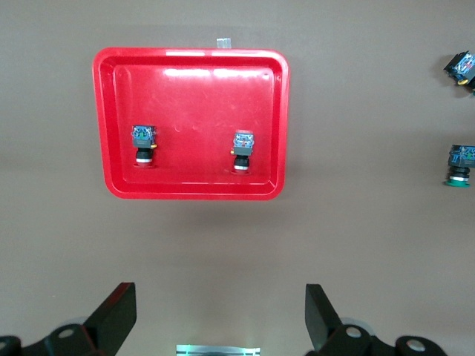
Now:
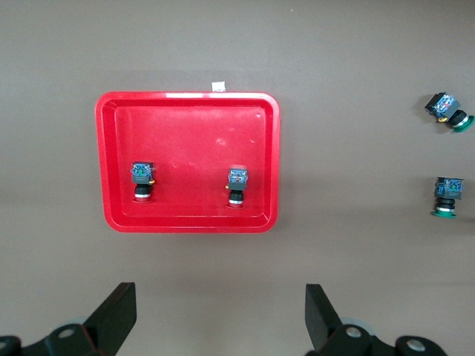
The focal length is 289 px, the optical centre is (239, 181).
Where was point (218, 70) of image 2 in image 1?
[224, 25]
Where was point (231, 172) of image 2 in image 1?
[237, 136]
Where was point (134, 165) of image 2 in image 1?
[135, 128]
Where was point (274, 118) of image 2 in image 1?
[283, 79]
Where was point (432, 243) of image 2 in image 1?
[442, 214]
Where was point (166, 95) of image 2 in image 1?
[167, 52]
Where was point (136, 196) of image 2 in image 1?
[137, 160]
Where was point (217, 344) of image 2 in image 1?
[220, 313]
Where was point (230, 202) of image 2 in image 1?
[235, 167]
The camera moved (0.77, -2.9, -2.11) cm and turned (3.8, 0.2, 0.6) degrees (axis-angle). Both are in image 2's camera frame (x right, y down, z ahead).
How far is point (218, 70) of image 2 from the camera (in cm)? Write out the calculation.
In image 1: (224, 25)
Lens distortion: small
With the camera's turn undone = (224, 25) rotated by (-3.8, -0.2, -0.6) degrees = (222, 49)
Parallax in y = 49 − 70 = -21 px
Pixels from centre = 49 − 181 = -132 px
Depth = (focal length × move down − pixels from centre × move ahead) ÷ parallax = (289 × (-2.9) − (-132) × (-2.11)) ÷ (-21) = (-838.1 − 278.52) ÷ (-21) = -1116.62 ÷ (-21) = 53.2 cm
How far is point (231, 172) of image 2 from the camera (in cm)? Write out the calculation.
In image 1: (237, 136)
Lens distortion: small
With the camera's turn undone = (237, 136) rotated by (-3.8, -0.2, -0.6) degrees = (236, 155)
Parallax in y = 155 − 172 = -17 px
Pixels from centre = 155 − 181 = -26 px
Depth = (focal length × move down − pixels from centre × move ahead) ÷ parallax = (289 × (-2.9) − (-26) × (-2.11)) ÷ (-17) = (-838.1 − 54.86) ÷ (-17) = -892.96 ÷ (-17) = 52.5 cm
